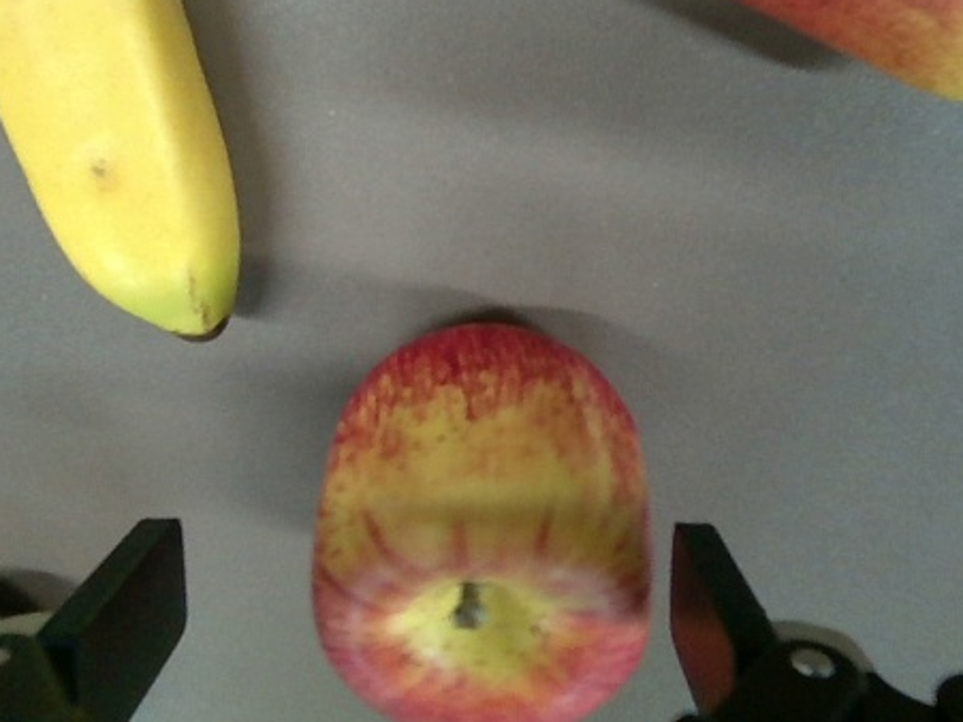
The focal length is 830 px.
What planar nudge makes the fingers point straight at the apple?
Right 1.1cm; up 1.4cm.

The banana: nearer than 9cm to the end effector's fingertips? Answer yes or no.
No.

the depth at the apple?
13.6cm.

